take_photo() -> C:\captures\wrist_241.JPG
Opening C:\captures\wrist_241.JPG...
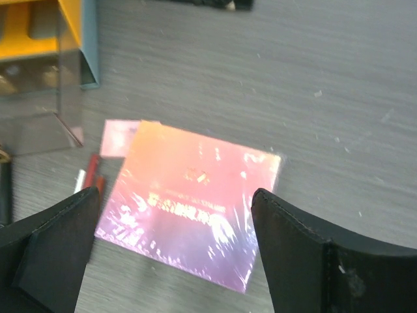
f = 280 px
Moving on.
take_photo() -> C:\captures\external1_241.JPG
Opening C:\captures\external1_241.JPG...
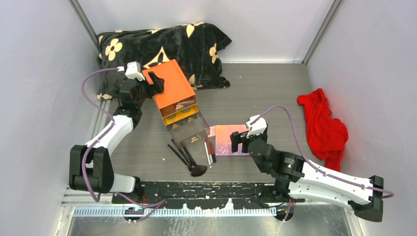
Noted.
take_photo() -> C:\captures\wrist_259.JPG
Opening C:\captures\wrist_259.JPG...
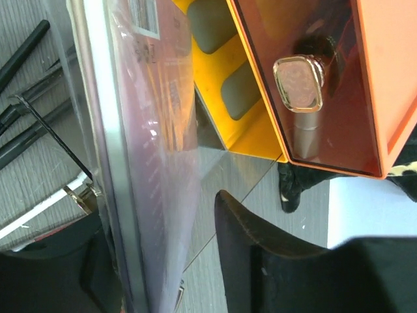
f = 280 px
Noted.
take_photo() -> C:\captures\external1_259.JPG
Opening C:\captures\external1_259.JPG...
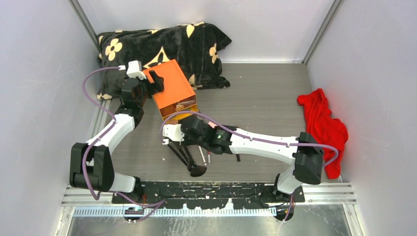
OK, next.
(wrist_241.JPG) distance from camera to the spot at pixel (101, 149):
34.0 centimetres.
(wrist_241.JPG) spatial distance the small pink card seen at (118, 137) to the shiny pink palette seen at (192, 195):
12.6 centimetres.
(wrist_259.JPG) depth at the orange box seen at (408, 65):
20.7 centimetres.
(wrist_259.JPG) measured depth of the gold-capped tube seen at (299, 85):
17.8 centimetres.
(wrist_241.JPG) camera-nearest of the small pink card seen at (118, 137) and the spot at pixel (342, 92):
The small pink card seen at (118, 137).
